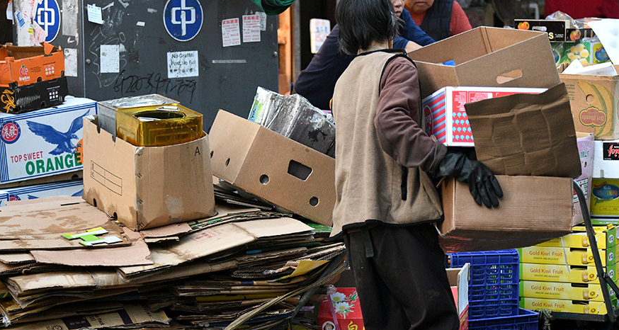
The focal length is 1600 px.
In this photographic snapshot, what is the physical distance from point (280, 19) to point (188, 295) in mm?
9946

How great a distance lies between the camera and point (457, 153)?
5.81 m

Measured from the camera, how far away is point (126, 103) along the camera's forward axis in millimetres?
7610

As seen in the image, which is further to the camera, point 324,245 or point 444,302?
point 324,245

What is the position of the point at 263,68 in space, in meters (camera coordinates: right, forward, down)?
(-0.33, 11.45, -0.69)

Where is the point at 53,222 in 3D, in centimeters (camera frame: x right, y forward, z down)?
(-115, 716, 26)

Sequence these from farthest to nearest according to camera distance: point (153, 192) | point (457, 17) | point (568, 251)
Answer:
point (457, 17)
point (568, 251)
point (153, 192)

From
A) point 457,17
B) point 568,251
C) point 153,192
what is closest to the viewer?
point 153,192

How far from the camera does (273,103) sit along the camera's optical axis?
7893 mm

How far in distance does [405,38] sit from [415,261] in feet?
10.5

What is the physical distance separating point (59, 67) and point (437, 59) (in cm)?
291

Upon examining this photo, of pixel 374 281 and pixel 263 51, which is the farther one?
pixel 263 51

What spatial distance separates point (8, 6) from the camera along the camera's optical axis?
12343 mm

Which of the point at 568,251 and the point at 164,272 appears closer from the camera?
the point at 164,272

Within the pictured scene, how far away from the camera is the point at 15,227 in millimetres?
6895

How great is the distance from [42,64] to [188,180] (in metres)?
2.20

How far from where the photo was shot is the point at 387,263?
5958 millimetres

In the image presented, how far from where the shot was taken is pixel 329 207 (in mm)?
7745

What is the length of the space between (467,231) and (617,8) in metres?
8.90

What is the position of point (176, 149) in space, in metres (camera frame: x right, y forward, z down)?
(-0.57, 6.90, -0.07)

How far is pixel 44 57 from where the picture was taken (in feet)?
29.1

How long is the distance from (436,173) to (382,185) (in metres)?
0.37

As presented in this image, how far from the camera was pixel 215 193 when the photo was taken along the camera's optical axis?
779 cm
